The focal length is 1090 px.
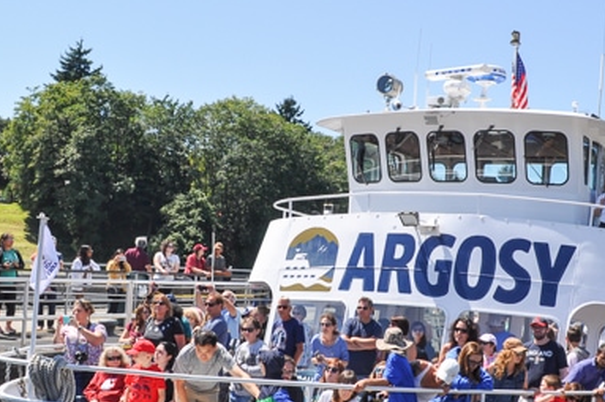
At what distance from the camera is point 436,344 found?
11332 millimetres

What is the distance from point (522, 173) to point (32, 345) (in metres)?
6.70

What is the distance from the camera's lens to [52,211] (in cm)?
6195

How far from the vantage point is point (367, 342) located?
387 inches

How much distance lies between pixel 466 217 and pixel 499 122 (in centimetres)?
215

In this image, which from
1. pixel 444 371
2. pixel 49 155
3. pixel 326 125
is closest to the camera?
pixel 444 371

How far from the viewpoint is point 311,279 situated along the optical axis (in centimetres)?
1194

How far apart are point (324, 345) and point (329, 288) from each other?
5.85 ft

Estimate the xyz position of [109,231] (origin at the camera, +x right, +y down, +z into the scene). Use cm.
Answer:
(-1072, 174, 6160)

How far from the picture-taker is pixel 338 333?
11.1m

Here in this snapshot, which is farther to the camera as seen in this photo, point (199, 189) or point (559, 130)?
point (199, 189)

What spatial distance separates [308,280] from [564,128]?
3664mm

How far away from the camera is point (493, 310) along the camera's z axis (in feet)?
36.7

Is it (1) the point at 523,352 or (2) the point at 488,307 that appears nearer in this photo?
(1) the point at 523,352

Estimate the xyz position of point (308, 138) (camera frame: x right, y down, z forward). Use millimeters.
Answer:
(418, -3889, 68958)

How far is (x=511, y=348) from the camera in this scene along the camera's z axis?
9089 millimetres

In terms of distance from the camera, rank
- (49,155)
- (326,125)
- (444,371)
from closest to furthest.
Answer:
1. (444,371)
2. (326,125)
3. (49,155)

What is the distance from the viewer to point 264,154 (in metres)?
63.0

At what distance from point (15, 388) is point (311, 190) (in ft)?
189

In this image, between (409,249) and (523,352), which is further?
(409,249)

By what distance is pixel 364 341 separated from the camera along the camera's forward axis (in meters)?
9.83

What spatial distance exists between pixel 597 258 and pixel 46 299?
867 centimetres

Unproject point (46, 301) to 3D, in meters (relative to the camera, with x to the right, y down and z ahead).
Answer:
(-3.82, 1.51, 16.49)
